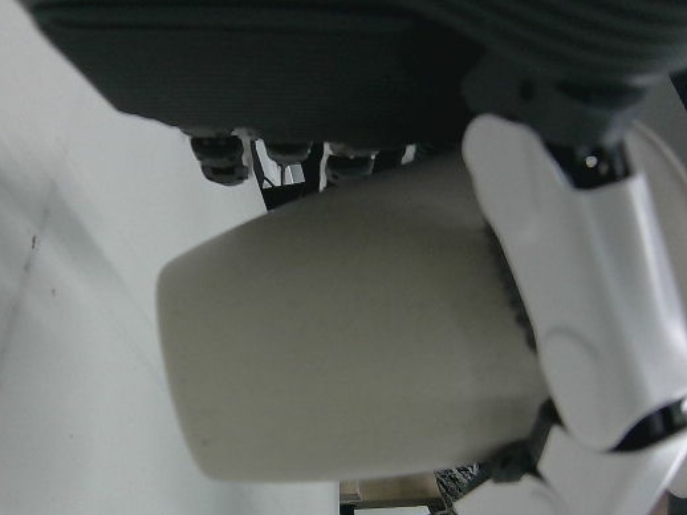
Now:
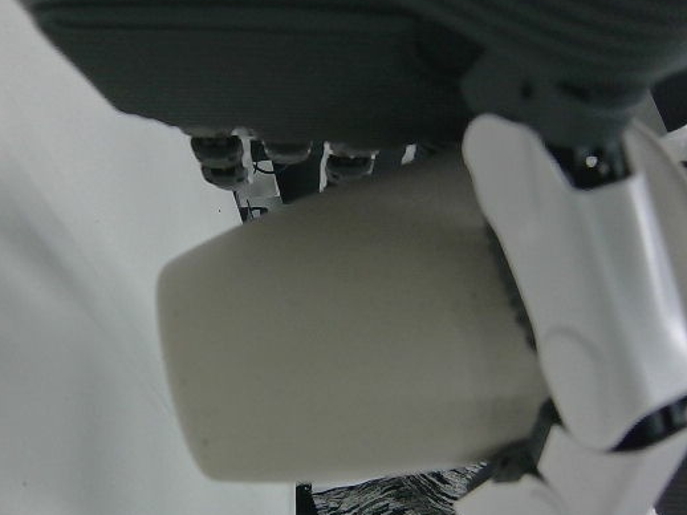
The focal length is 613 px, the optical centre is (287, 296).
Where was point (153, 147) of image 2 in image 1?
[211, 212]
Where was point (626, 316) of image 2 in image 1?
moved
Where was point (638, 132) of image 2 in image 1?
on the gripper
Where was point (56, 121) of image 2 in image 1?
[132, 206]
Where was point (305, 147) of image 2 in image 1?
on the gripper
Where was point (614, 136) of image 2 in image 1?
on the gripper
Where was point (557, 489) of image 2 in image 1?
on the gripper
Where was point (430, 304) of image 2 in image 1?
moved
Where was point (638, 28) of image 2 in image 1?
on the gripper
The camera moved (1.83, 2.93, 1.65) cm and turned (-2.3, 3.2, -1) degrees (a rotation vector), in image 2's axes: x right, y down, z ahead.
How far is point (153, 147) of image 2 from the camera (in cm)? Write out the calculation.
Match in image 1: (211, 212)
Lens distortion: small
Without the rotation = (211, 212) rotated by (2.3, -3.2, 1) degrees = (177, 184)
Parallax in y = 184 - 147 = 37 px
Pixels from centre = 184 - 296 = -112 px
Depth = (focal length × move down - pixels from centre × move ahead) / parallax = (613 × 2.93 - (-112) × 1.65) / 37 = (1796.09 - (-184.8)) / 37 = 1980.89 / 37 = 53.5 cm
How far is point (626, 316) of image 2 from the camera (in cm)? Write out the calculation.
Match in image 1: it moved, so can't triangulate
Depth by eye ≈ 7.5 cm
